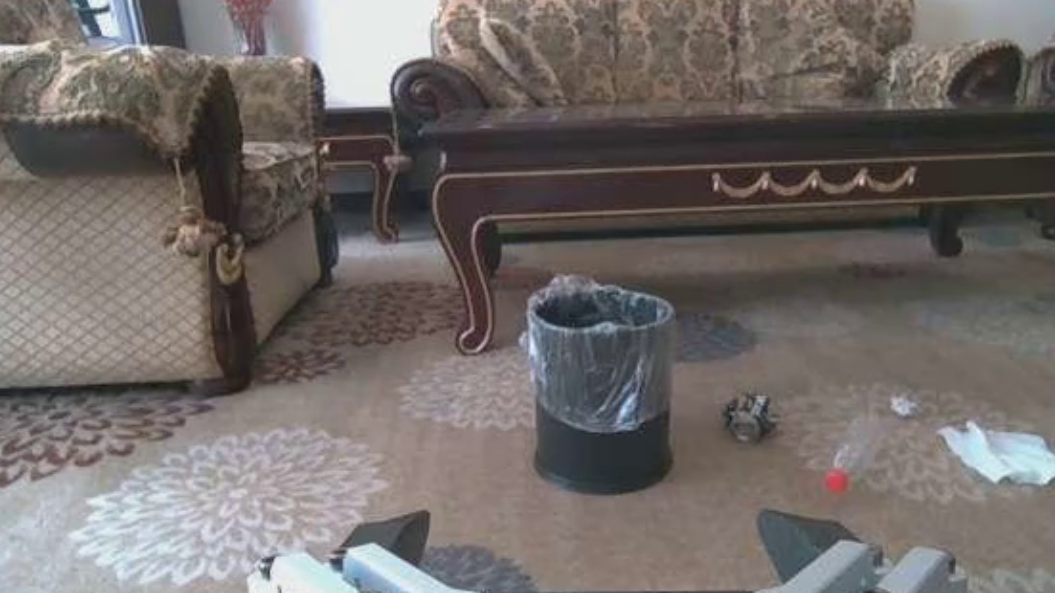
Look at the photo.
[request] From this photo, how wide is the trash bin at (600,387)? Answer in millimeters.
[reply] About 205 millimeters.
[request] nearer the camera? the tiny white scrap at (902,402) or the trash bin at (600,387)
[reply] The trash bin is closer.
